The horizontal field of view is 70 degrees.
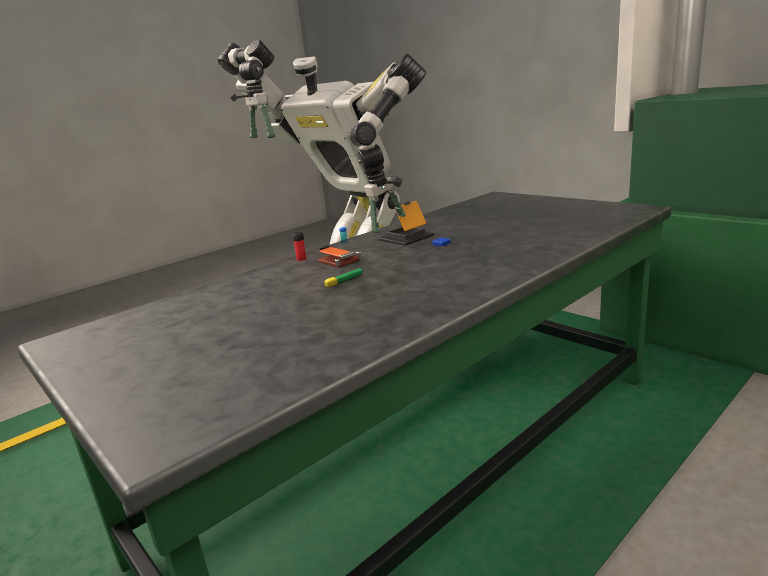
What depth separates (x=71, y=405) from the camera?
46.19 inches

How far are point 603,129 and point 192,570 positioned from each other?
356.3 centimetres

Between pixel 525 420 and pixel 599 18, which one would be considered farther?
pixel 599 18

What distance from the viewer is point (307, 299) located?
1633 mm

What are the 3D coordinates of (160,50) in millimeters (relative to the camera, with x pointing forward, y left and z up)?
(4748, 1950, 2072)

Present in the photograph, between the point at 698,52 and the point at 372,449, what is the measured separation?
2.41 metres

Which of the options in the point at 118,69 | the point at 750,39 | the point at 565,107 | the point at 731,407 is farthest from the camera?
the point at 118,69

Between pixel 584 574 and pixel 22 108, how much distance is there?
4770 mm

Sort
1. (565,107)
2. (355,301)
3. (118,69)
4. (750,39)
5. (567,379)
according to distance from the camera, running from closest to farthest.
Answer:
(355,301) < (567,379) < (750,39) < (565,107) < (118,69)

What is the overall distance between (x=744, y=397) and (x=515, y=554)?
4.453 feet

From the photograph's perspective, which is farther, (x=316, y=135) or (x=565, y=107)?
(x=565, y=107)

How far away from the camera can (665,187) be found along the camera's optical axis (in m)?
2.60

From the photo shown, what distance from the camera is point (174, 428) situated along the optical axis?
3.449 ft

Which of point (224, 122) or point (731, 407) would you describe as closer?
point (731, 407)

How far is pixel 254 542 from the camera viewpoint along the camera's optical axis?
1.83m

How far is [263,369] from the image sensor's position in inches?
48.91

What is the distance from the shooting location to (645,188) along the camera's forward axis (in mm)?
2670

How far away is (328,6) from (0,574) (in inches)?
199.23

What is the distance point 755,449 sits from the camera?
2024 mm

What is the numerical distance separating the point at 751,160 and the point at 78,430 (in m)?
2.62

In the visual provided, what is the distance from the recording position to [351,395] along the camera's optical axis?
122.1 centimetres

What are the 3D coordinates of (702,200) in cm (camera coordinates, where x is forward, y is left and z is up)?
(249.9, -146.2, 40.2)

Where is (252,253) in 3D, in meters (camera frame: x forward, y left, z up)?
(5.233, 1.264, 0.332)
